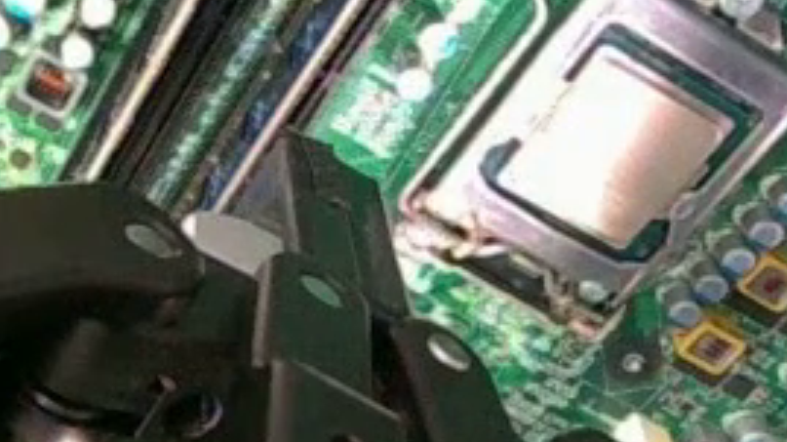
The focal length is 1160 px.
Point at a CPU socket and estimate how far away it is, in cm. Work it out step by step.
Position in the image: (615, 124)
Edges: (504, 64), (713, 214)
Size in the image = √((713 - 504)² + (214 - 64)²) = 257 px
Real size ≈ 5.0 cm
Depth = focal length × real size / size in the image = 1160 × 5.0 / 257 = 22.6 cm
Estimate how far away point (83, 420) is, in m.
0.11
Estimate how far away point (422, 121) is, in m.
0.22
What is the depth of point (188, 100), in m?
0.21
